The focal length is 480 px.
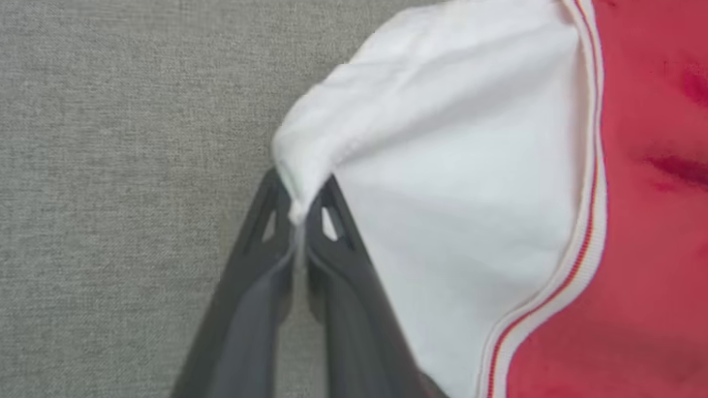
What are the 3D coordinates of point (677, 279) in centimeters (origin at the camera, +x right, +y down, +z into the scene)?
(13.7, 3.4, 22.5)

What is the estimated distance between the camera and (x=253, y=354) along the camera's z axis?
2.57 inches

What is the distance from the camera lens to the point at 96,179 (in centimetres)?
15.8

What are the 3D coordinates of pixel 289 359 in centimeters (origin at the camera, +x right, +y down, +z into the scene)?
(-2.3, 5.7, 17.2)

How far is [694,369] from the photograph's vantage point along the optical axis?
22.2 cm

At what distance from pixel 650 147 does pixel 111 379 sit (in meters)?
0.242

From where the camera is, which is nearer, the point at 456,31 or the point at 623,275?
the point at 456,31

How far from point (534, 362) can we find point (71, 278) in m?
0.170

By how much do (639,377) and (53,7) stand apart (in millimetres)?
280

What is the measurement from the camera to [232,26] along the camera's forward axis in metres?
0.189

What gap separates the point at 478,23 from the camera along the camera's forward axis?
17.5 cm

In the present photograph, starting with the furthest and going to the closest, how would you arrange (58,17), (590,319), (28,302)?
(590,319), (58,17), (28,302)

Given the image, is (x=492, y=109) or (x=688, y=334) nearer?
(x=492, y=109)

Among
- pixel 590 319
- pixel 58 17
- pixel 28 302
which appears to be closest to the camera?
pixel 28 302

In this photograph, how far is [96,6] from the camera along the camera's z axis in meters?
0.171

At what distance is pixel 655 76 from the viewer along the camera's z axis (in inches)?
9.36

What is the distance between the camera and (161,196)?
0.165 m

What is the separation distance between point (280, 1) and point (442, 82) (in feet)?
0.285

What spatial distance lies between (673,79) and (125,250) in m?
0.256

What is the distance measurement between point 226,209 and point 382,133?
66 mm

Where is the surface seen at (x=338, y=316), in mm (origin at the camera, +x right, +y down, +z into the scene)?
(-3, 17, 73)

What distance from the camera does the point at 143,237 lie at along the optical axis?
160 millimetres

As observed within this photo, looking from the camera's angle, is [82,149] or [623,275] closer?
[82,149]
